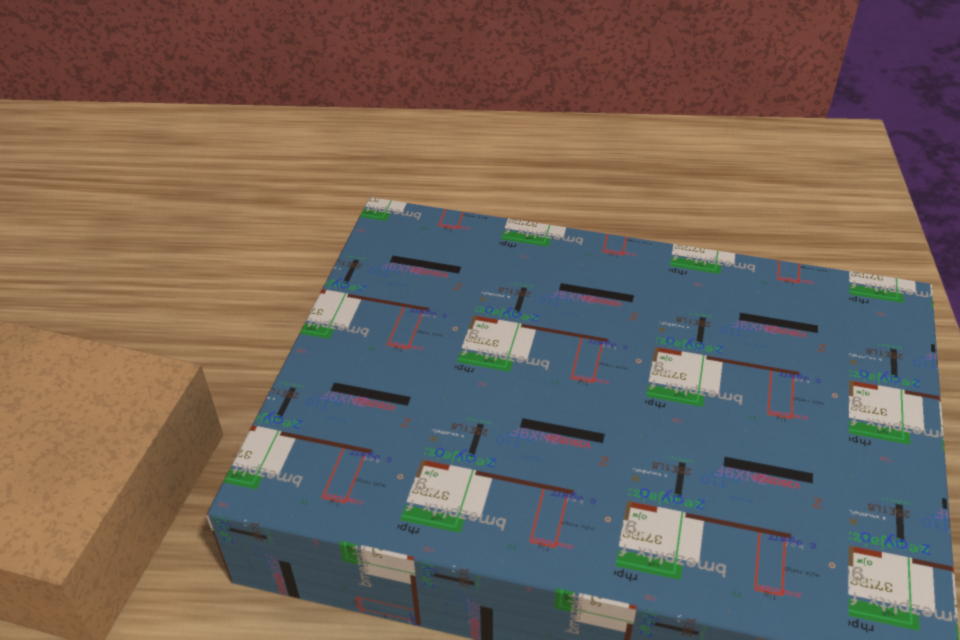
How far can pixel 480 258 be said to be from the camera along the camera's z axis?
367 millimetres

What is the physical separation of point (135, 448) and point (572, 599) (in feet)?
0.460

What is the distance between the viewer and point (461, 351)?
0.336m

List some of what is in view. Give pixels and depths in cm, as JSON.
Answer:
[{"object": "box", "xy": [599, 442], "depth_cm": 30.9}]

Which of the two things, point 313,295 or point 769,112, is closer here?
point 313,295

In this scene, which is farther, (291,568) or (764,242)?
(764,242)

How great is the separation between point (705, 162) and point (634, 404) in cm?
18.9

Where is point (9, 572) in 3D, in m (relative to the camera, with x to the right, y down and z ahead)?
(-0.132, 0.071, 0.284)

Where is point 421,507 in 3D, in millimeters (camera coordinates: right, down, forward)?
(-17, 54, 294)

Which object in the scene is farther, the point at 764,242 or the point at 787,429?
the point at 764,242

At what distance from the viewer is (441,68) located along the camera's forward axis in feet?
2.020

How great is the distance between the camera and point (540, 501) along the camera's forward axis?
11.60 inches

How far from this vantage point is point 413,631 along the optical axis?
12.23 inches

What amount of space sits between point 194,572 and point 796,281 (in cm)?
22.6

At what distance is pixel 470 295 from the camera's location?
1.161ft

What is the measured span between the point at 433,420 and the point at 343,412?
0.029 m

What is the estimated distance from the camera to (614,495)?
29.6 centimetres

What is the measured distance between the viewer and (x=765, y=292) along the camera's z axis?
0.353 metres
